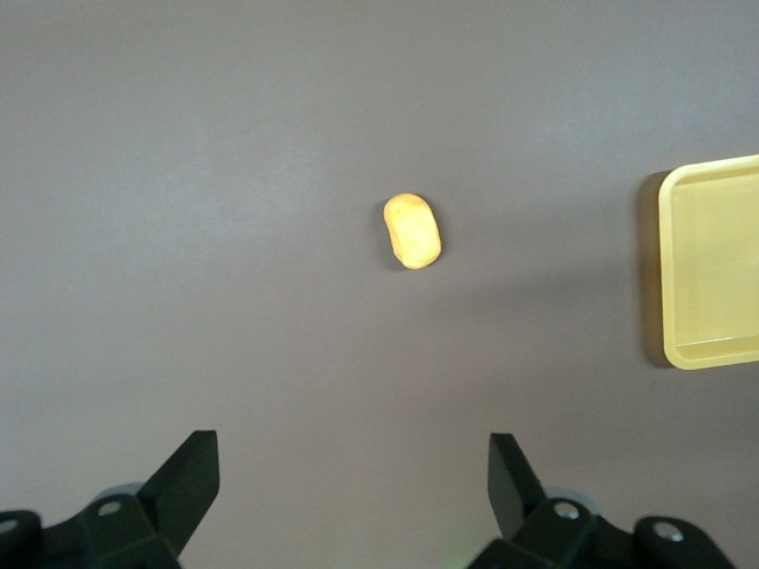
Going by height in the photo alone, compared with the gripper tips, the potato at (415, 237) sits higher.
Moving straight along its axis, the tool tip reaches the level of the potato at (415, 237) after 0.381 m.
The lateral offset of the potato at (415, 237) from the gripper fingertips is 0.047 m right.
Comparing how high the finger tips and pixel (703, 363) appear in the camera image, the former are lower.
